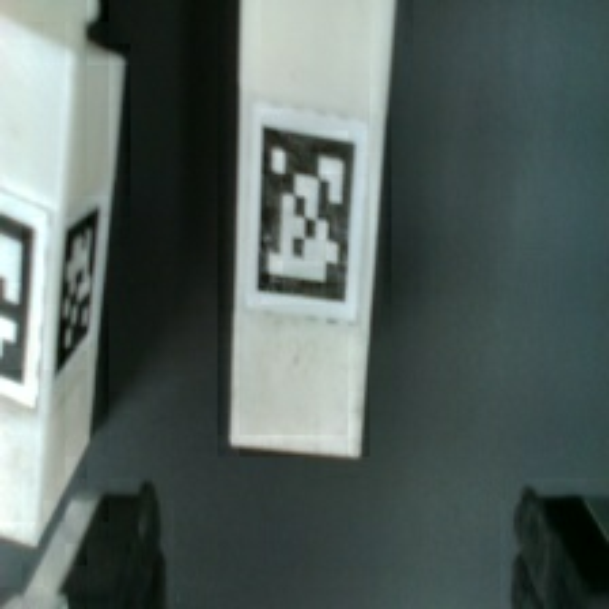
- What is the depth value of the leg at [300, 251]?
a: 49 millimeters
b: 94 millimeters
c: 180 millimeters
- b
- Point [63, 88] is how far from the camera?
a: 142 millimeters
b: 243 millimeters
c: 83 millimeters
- c
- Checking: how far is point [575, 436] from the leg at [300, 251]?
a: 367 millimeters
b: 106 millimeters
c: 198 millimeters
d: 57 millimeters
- b
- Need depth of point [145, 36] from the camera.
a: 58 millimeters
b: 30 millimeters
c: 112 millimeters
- c
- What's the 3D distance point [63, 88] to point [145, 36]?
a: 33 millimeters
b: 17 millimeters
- a
